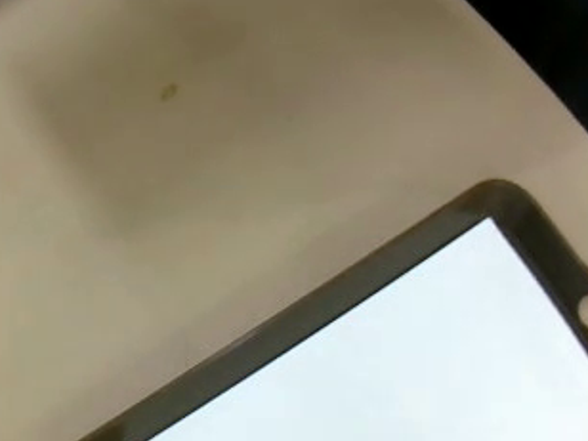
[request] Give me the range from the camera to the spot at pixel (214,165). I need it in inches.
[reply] 19.8 in.
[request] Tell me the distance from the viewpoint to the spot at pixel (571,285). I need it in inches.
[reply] 17.0 in.
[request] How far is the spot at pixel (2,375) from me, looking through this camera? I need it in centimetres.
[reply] 46.4 cm.
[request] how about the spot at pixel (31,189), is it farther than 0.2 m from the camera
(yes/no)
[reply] Yes.
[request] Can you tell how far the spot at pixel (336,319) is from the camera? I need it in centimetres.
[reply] 44.9 cm.
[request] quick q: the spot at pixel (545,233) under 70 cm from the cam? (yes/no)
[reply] Yes.
